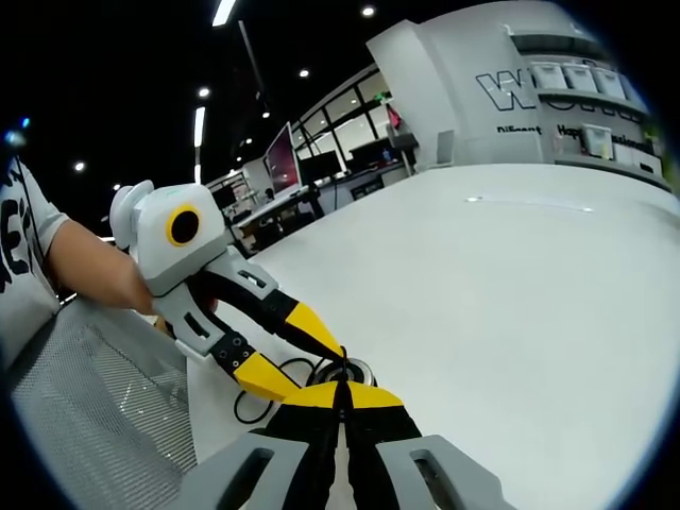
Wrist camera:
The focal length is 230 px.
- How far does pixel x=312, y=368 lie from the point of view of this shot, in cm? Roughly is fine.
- 17 cm
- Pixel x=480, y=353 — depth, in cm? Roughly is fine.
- 13 cm
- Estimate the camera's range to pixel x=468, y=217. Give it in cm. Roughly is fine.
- 34 cm
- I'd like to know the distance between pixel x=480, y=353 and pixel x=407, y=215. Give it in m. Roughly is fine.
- 0.38 m
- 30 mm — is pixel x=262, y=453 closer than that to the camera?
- no
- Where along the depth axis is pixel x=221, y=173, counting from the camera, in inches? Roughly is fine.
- 169 in
